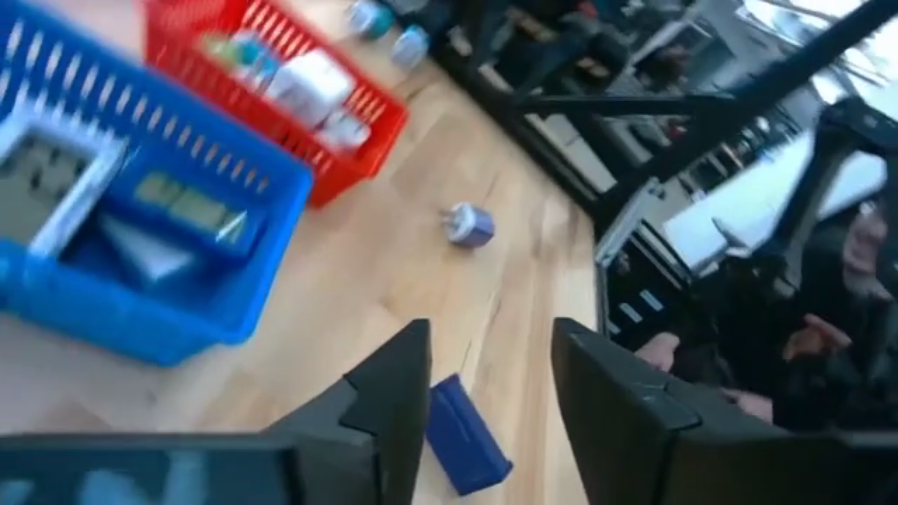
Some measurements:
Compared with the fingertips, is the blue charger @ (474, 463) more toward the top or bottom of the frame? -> The blue charger @ (474, 463) is closer to the bottom edge than the fingertips.
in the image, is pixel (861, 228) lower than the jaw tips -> No.
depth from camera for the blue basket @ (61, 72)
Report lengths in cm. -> From the viewpoint of this photo, the blue basket @ (61, 72) is 19.9 cm away.
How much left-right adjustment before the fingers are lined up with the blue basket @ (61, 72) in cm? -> Seen from the wrist camera, the blue basket @ (61, 72) is offset from the fingertips by 18.4 cm to the left.
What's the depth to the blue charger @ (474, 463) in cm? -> The distance from the camera to the blue charger @ (474, 463) is 24.9 cm.
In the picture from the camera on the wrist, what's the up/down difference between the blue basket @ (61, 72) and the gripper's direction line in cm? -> In the gripper frame, the vertical correction needed to align with the blue basket @ (61, 72) is 6.5 cm up.
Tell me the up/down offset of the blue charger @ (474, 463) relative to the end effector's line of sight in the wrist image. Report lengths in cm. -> In the tool frame, the up-or-down offset from the tool line to the blue charger @ (474, 463) is 13.7 cm down.
